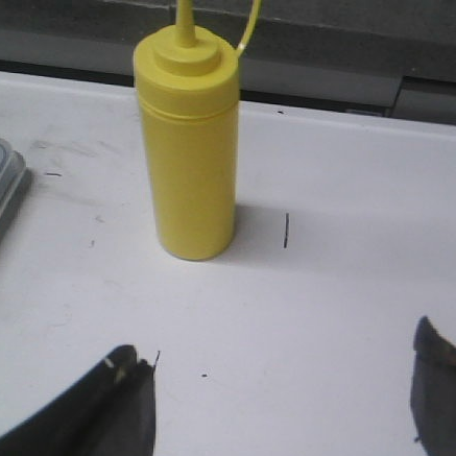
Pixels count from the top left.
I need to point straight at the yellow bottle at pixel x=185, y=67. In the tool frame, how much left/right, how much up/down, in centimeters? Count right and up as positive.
(-5.0, 5.9)
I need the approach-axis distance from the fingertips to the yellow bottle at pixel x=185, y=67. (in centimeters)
19.7
